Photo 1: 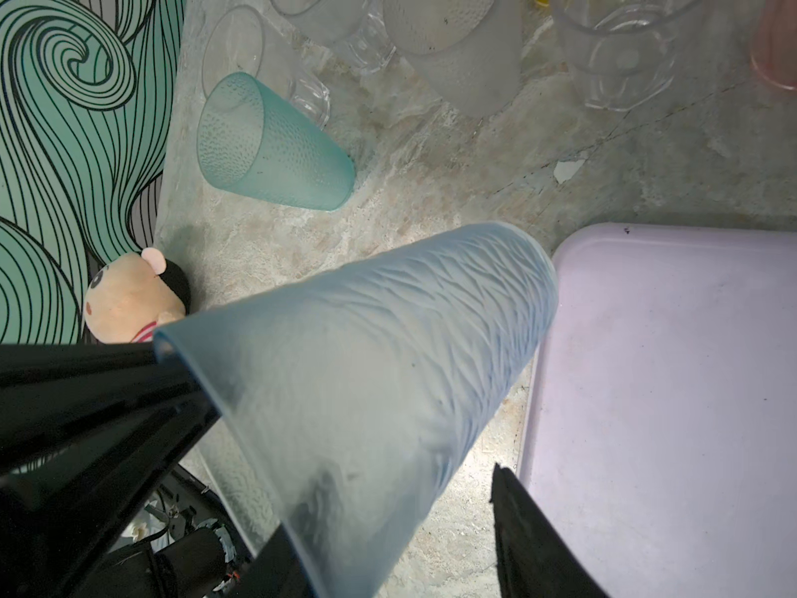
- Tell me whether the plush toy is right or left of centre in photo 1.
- left
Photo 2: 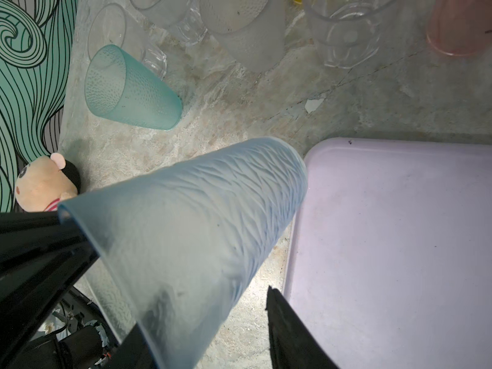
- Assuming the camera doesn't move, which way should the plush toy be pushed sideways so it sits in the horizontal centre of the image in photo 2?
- right
